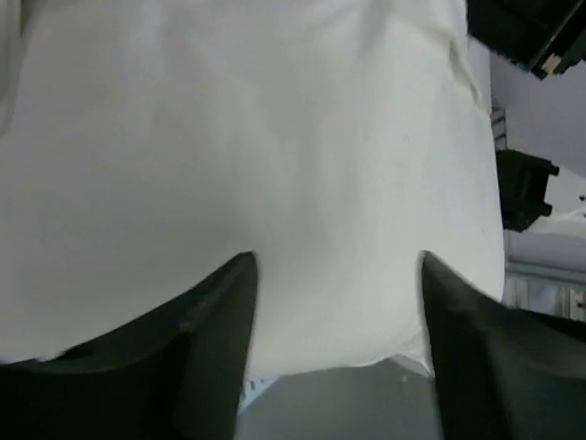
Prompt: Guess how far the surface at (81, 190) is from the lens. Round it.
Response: 18 cm

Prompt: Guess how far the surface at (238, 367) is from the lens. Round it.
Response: 13 cm

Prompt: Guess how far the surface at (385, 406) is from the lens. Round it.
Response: 59 cm

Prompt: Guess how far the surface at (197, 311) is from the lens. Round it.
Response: 10 cm

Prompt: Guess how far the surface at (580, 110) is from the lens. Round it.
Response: 70 cm

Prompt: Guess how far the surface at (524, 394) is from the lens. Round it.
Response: 6 cm

